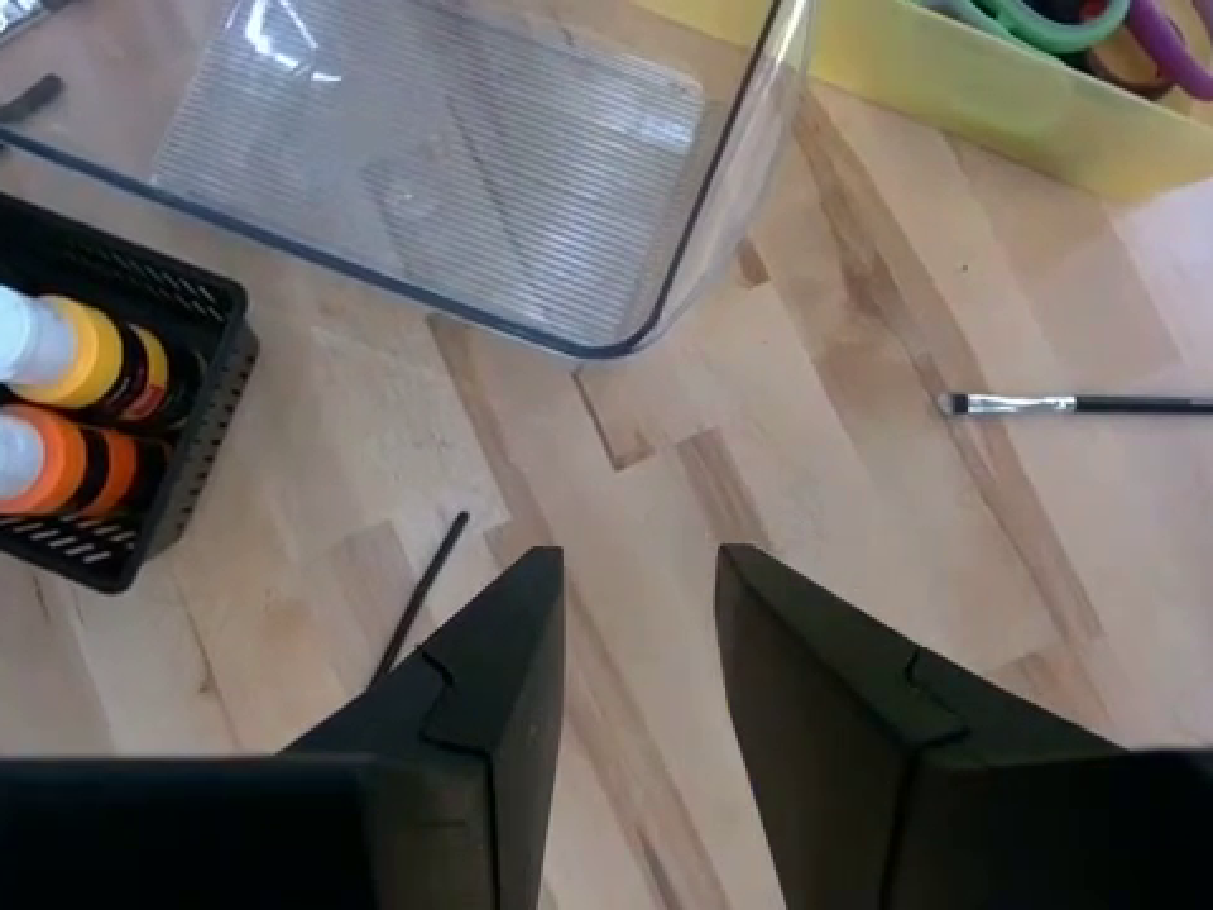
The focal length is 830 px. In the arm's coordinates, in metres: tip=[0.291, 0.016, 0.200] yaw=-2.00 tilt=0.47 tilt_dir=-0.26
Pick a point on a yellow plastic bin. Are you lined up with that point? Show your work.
Yellow plastic bin: at (1125, 147)
Going straight down, the gripper lands at: (659, 557)
Error right in the image ≈ 0.164 m
Error up in the image ≈ 0.143 m
Image right, in the arm's axes = (cos(yaw), sin(yaw)) = (cos(-2.00), sin(-2.00)) = (-0.416, -0.909)
Image up, in the arm's axes = (-sin(yaw), cos(yaw)) = (0.909, -0.416)
Move = error right × image right + error up × image up = 0.164 × (-0.416, -0.909) + 0.143 × (0.909, -0.416) = (0.062, -0.209) m
Goal = tip + move = (0.291, 0.016) + (0.062, -0.209) = (0.353, -0.193) m
Distance to move = √(0.062² + (-0.209)²) = 0.218 m
Lined up (within 0.02 m)? 0.218 ≥ 0.02, so no
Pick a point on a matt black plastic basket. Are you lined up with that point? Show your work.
Matt black plastic basket: at (36, 251)
Going straight down, the gripper lands at: (659, 557)
Error right in the image ≈ -0.231 m
Error up in the image ≈ 0.114 m
Image right, in the arm's axes = (cos(yaw), sin(yaw)) = (cos(-2.00), sin(-2.00)) = (-0.416, -0.909)
Image up, in the arm's axes = (-sin(yaw), cos(yaw)) = (0.909, -0.416)
Move = error right × image right + error up × image up = -0.231 × (-0.416, -0.909) + 0.114 × (0.909, -0.416) = (0.200, 0.163) m
Goal = tip + move = (0.291, 0.016) + (0.200, 0.163) = (0.491, 0.179) m
Distance to move = √(0.200² + 0.163²) = 0.258 m
Lined up (within 0.02 m)? 0.258 ≥ 0.02, so no
